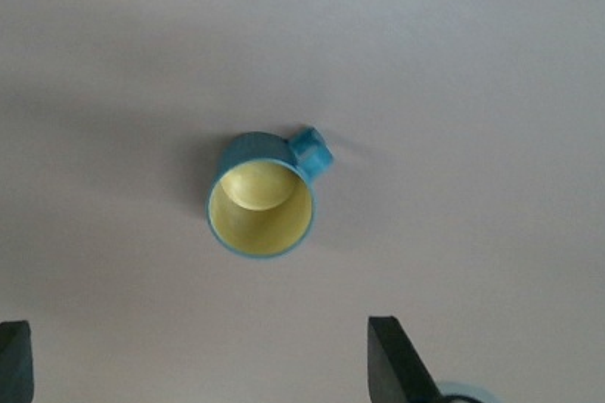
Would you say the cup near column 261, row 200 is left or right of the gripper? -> Right
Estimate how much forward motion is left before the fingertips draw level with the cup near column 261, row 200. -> Roughly 34.8 cm
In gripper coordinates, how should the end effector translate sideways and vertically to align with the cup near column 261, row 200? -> Right by 3.5 cm; down by 5.3 cm
